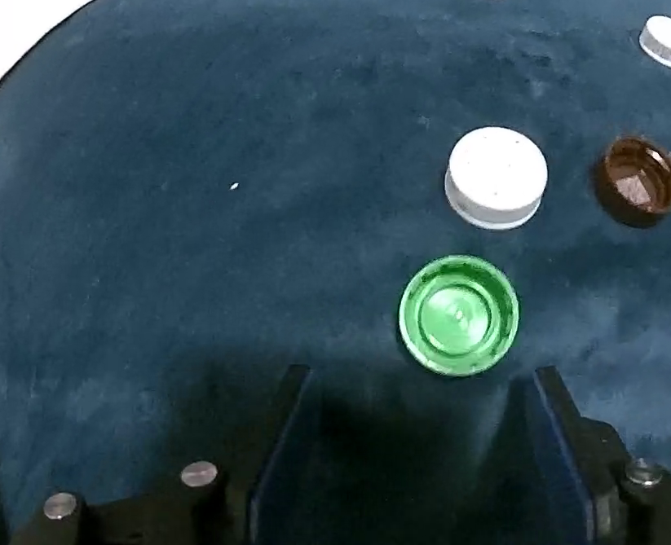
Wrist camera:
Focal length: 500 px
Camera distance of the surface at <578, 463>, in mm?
approx. 76 mm
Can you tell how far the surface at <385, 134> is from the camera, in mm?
approx. 156 mm
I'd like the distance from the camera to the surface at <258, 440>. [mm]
approx. 91 mm
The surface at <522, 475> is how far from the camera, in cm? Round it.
approx. 11 cm
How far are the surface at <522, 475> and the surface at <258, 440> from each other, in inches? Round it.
approx. 3 in
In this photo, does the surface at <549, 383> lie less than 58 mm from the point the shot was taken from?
no
